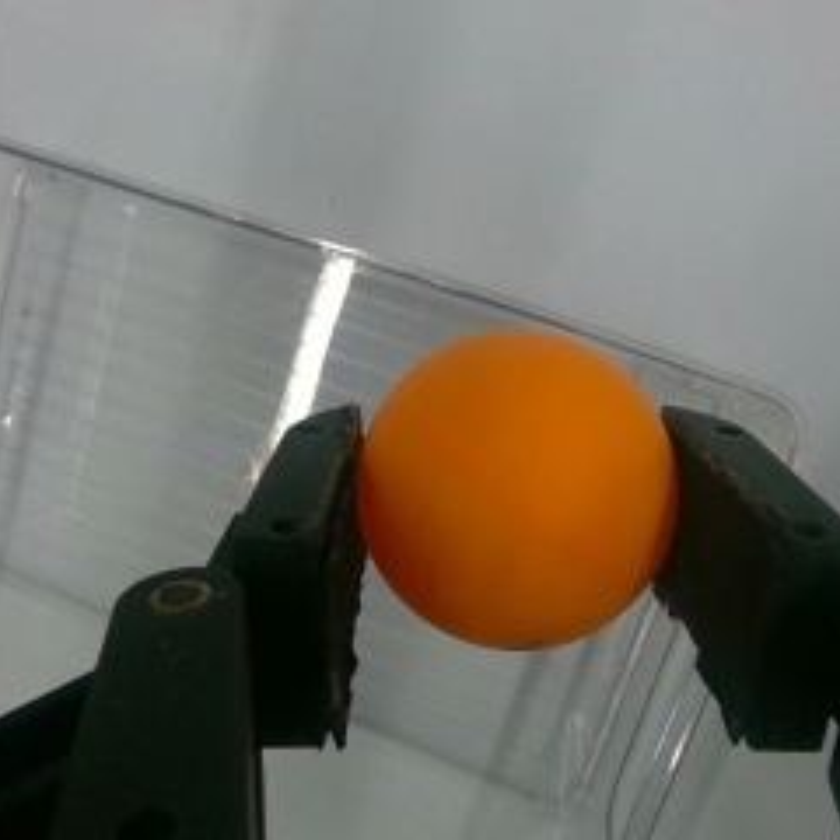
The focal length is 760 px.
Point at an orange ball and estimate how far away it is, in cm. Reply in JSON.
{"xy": [519, 467], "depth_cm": 7.6}
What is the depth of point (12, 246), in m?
0.28
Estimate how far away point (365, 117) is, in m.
0.24
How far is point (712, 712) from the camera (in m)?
0.24
